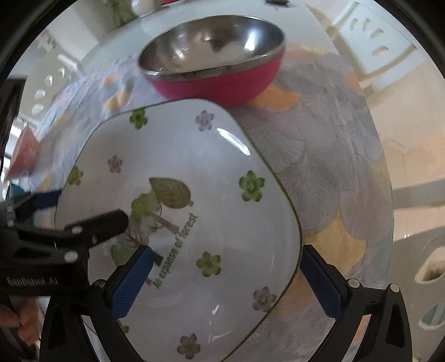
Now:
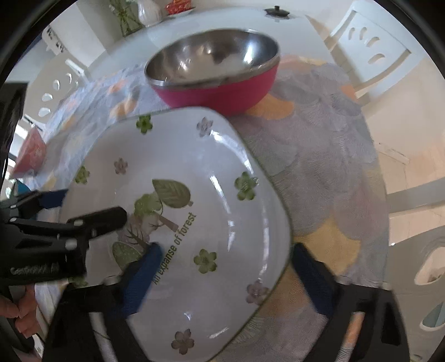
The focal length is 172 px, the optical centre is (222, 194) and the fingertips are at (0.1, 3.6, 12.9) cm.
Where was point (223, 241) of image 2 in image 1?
[227, 244]
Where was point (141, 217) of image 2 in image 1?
[139, 219]
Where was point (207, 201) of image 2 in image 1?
[209, 201]
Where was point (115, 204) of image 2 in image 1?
[114, 207]
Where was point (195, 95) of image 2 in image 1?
[193, 86]
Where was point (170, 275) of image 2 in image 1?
[171, 279]
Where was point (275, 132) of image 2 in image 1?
[279, 125]
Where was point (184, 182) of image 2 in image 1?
[183, 180]
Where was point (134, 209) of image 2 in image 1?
[131, 210]
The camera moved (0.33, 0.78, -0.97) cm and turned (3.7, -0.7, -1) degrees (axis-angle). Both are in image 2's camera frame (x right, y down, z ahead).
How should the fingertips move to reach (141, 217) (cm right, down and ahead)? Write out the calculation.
In image 1: (139, 219)
Lens distortion: small
With the camera's turn undone = (139, 219) rotated by (-3.7, 0.7, 1) degrees = (140, 229)
Shift in y = 229 - 217 = 12 px
Pixels from centre = 229 - 194 = 35 px
Depth = (focal length · move down - pixels from centre · move ahead) / shift = (172 · 0.78 - 35 · (-0.97)) / 12 = (134.16 - (-33.95)) / 12 = 168.11 / 12 = 14.0 cm
Right of the camera ≈ -7.2 cm
Down from the camera ≈ 2.0 cm
From the fingertips = (right, down, depth) - fingertips = (-7.2, 2.0, 14.0) - (0.1, 3.6, 12.9) = (-7.3, -1.6, 1.1) cm
Would the fingertips close on that exact spot? no
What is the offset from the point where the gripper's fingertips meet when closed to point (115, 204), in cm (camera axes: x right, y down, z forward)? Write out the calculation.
In image 1: (114, 207)
Lens distortion: large, but it mostly cancels out here
With the camera's turn undone = (114, 207) rotated by (-3.7, 0.7, 1) degrees = (116, 216)
Shift in y = 216 - 204 = 12 px
Pixels from centre = 216 - 194 = 22 px
Depth = (focal length · move down - pixels from centre · move ahead) / shift = (172 · 0.78 - 22 · (-0.97)) / 12 = (134.16 - (-21.34)) / 12 = 155.5 / 12 = 13.0 cm
Right of the camera ≈ -9.5 cm
Down from the camera ≈ 0.8 cm
From the fingertips = (right, down, depth) - fingertips = (-9.5, 0.8, 13.0) - (0.1, 3.6, 12.9) = (-9.6, -2.8, 0.1) cm
Would the fingertips close on that exact spot? no
